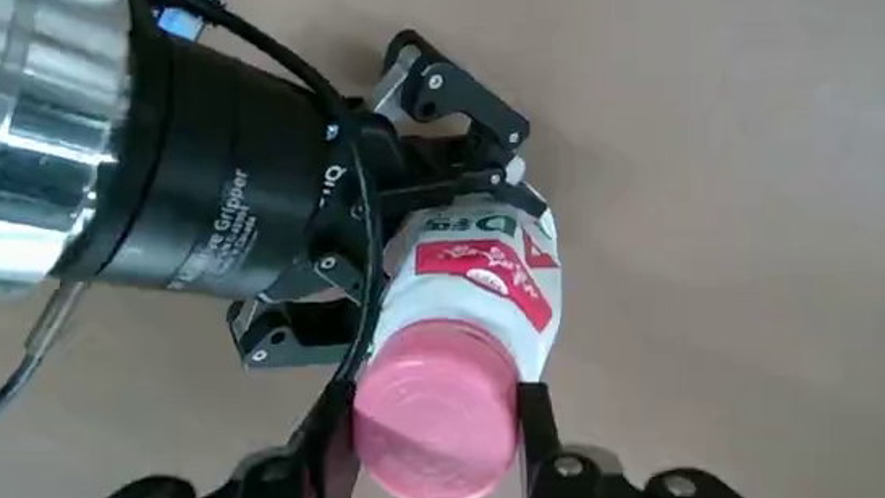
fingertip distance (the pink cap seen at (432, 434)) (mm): 16
